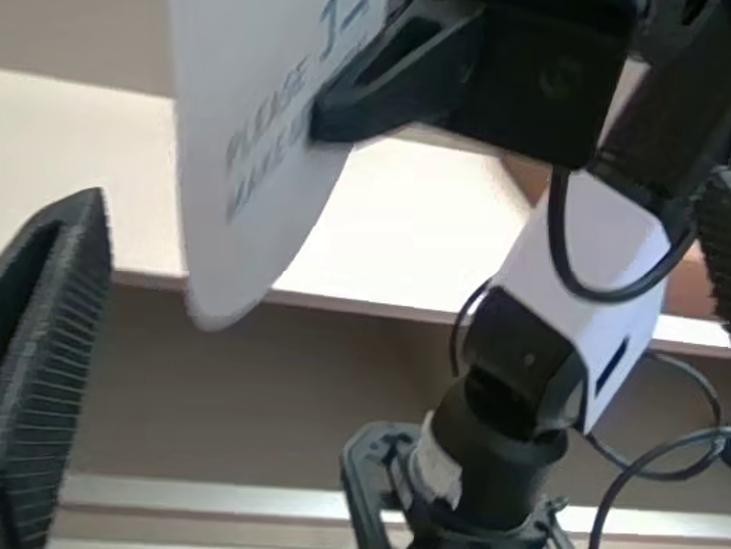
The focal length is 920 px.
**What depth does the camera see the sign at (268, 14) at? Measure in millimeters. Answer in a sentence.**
Measured from the camera, the sign at (268, 14) is 151 millimeters away.

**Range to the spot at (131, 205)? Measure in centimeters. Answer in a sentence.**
Looking through the camera, the spot at (131, 205) is about 98.8 centimeters away.

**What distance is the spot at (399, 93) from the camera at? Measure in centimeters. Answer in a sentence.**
The spot at (399, 93) sits 20.6 centimeters from the camera.

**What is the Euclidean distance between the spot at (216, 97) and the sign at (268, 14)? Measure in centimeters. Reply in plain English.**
Straight-line distance, the spot at (216, 97) to the sign at (268, 14): 1.9 centimeters.

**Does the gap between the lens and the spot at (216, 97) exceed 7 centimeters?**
Yep

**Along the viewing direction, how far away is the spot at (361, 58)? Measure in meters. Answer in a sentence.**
The distance from the camera to the spot at (361, 58) is 0.198 meters.

